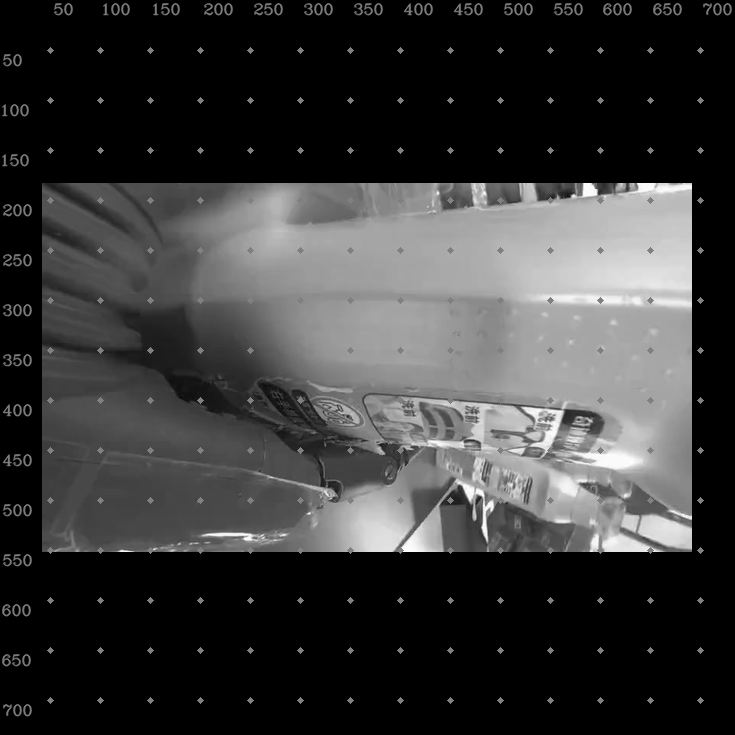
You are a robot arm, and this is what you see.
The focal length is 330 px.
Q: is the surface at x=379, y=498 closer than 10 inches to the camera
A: no
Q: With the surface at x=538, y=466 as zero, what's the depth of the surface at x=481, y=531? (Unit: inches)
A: 6
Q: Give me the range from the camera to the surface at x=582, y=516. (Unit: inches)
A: 19
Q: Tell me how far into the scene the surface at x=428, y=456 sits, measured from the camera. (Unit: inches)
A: 24
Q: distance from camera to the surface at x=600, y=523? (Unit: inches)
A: 19
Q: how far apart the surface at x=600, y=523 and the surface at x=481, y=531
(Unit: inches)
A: 9
